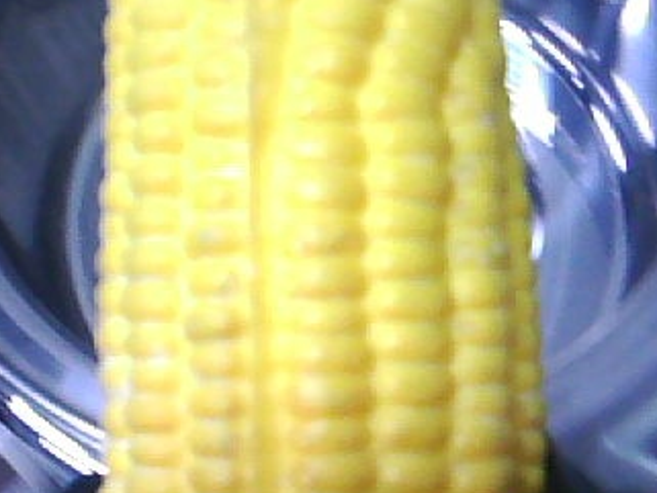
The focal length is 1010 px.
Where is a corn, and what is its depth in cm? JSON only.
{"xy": [318, 326], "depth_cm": 8.6}
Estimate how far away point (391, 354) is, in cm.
8.8
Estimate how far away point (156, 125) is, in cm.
9.4
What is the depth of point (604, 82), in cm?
32.3
